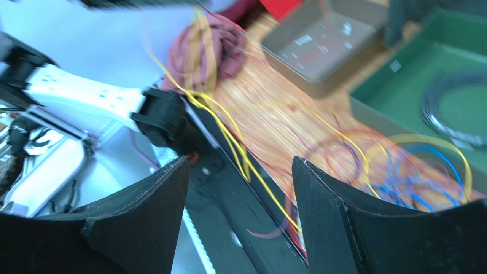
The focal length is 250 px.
### Measuring the grey coil at (464, 78)'s sideways offset from the gripper along the camera's left-to-right axis, is it negative or positive? Answer in JSON.
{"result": "positive"}

### Which gripper side, left or right, should face the grey coil at (464, 78) for a sideways push, as the camera sees it? Answer in JSON.
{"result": "right"}

